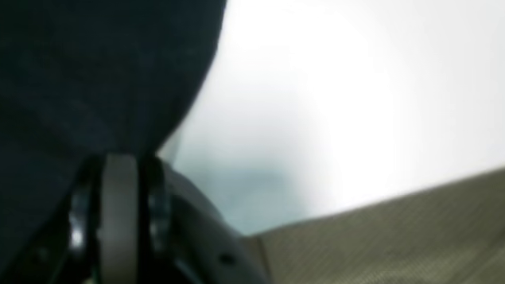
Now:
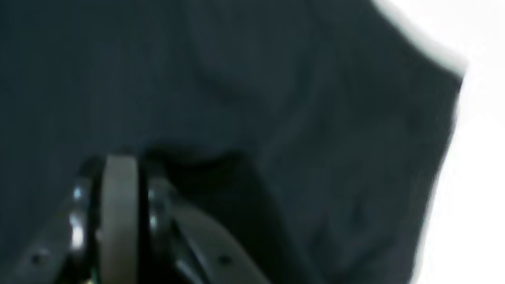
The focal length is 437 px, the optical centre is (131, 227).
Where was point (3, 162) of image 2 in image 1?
out of view
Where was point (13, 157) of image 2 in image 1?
out of view
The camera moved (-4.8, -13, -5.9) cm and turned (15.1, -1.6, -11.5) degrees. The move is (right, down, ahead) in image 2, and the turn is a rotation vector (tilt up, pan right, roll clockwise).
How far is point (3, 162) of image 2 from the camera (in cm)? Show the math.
In image 1: out of view, so can't triangulate
Estimated depth ≈ 21.2 cm
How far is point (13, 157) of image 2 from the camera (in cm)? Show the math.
In image 1: out of view, so can't triangulate
Estimated depth ≈ 21.2 cm
